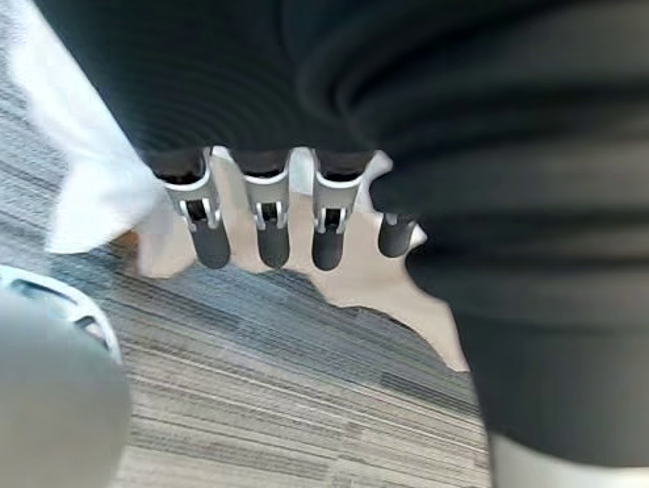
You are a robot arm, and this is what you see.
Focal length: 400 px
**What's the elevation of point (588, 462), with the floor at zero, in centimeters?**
54.0 cm

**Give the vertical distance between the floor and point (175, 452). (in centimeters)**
0.0 cm

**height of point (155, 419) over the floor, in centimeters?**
0.0 cm

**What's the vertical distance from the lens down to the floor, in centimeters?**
57.3 cm

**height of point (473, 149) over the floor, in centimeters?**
53.7 cm

